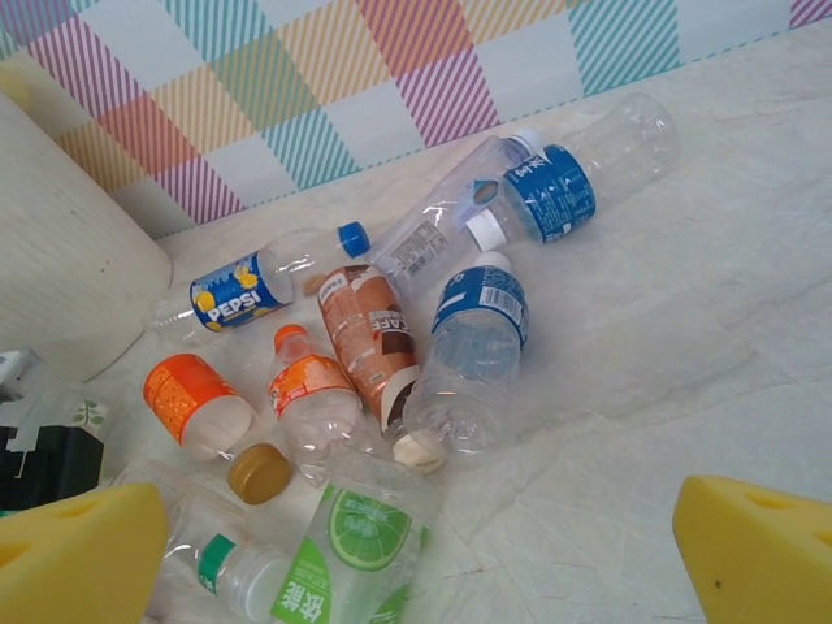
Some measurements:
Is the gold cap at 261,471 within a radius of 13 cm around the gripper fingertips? No
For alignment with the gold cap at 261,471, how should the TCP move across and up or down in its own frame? Left 10.5 cm, then down 18.0 cm
